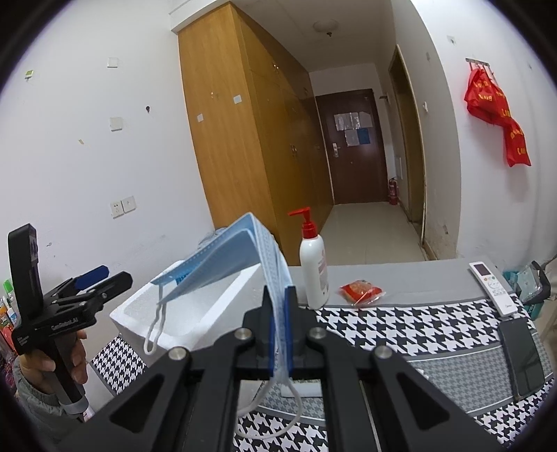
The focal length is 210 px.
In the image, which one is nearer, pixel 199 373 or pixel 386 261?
pixel 199 373

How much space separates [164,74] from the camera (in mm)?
1140

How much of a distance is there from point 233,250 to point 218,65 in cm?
173.1

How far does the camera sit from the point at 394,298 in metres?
0.376

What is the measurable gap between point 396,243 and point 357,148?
204.8cm

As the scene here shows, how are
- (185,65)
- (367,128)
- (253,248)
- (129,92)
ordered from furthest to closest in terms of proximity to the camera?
(367,128) → (185,65) → (129,92) → (253,248)

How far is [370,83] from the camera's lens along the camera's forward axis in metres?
2.713

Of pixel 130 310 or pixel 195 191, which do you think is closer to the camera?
pixel 130 310

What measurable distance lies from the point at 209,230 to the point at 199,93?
3.825 feet

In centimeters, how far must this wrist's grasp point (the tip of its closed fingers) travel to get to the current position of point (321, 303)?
30.7

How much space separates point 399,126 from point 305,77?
5.515 feet

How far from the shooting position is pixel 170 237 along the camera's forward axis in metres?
1.363

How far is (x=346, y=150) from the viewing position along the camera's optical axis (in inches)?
134.17

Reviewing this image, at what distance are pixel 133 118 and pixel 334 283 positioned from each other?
1.498 metres

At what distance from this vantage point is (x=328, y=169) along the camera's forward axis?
12.069 feet

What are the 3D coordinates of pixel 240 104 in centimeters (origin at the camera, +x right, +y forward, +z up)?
(-27.3, 127.9, 93.4)

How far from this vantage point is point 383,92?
8.450 ft

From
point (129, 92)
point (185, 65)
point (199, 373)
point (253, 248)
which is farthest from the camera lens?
point (185, 65)

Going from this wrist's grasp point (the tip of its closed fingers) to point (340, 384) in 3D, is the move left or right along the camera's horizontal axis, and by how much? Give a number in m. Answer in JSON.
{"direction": "right", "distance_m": 0.018}

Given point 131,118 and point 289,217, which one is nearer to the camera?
point 131,118

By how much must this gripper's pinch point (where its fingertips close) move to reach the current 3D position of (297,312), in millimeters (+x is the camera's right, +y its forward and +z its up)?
(7, -36, 2)

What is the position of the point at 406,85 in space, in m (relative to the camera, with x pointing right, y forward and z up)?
(1.502, 1.688, 1.789)

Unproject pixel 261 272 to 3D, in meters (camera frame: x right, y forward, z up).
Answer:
(-0.024, 0.294, -0.049)

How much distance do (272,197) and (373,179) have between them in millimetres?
2677

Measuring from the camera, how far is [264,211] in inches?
61.53

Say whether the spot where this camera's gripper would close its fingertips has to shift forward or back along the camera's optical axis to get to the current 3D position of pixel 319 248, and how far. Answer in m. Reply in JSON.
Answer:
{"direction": "forward", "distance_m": 0.249}

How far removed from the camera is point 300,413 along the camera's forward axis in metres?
0.208
